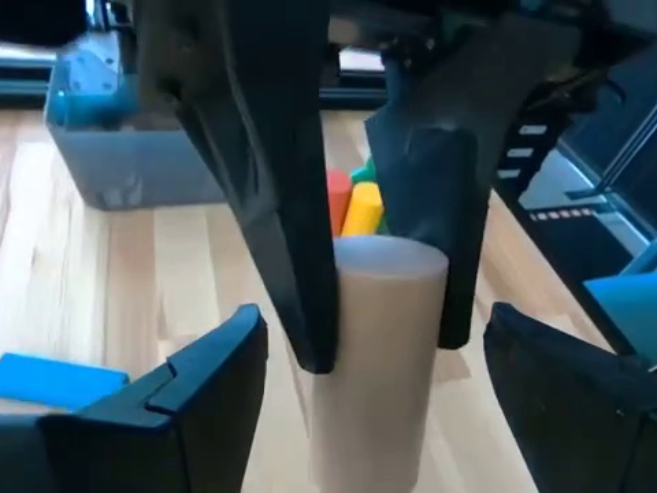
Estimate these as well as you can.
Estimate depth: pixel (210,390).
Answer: Approximately 6.8 cm.
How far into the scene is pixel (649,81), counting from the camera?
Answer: It's roughly 175.4 cm from the lens.
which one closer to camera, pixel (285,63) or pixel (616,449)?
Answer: Pixel (616,449) is nearer the lens.
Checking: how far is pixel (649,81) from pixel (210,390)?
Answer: The distance is about 224.2 cm.
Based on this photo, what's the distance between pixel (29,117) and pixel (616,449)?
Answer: Straight line: 54.1 cm.
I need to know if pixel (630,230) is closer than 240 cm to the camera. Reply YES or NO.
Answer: YES
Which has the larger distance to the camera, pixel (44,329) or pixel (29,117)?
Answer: My answer is pixel (29,117).
